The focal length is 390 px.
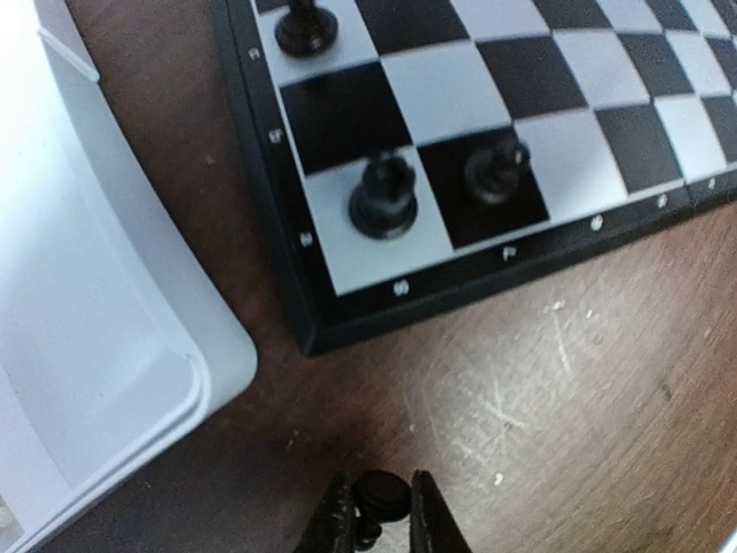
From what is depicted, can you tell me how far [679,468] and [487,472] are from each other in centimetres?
9.3

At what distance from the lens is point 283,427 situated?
0.114m

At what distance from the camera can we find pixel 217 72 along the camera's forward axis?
118 mm

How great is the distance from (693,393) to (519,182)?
0.383 feet

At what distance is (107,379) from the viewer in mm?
109

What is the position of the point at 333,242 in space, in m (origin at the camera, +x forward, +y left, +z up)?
(0.100, 0.012, 0.012)

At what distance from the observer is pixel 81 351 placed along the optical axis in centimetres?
10.9

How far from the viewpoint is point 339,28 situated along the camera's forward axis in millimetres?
103

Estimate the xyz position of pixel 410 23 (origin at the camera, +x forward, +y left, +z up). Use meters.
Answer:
(0.104, -0.010, 0.085)

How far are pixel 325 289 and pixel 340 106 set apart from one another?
0.172ft

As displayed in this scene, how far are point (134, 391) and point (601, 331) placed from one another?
16.0 cm

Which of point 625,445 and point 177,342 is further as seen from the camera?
point 625,445

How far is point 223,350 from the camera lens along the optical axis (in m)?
0.087

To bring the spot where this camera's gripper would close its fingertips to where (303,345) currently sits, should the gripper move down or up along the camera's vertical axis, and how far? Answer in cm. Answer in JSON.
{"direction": "up", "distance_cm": 3.8}

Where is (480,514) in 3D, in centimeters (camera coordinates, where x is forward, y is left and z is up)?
(11.4, -3.5, -7.8)

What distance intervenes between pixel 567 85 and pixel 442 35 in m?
0.044

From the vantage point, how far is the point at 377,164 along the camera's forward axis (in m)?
0.075

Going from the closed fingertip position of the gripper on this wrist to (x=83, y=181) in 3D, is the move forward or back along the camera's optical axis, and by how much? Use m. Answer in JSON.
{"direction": "back", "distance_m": 0.019}

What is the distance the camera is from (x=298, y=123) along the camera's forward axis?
10.2cm

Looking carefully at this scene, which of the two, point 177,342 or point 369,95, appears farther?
point 369,95

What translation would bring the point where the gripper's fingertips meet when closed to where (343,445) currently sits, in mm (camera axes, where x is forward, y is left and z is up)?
(21, 12, 4)

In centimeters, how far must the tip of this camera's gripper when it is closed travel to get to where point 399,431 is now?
2.4

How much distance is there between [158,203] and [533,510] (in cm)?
16.6

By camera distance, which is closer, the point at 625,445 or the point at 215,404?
the point at 215,404

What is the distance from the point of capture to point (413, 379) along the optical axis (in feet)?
0.380
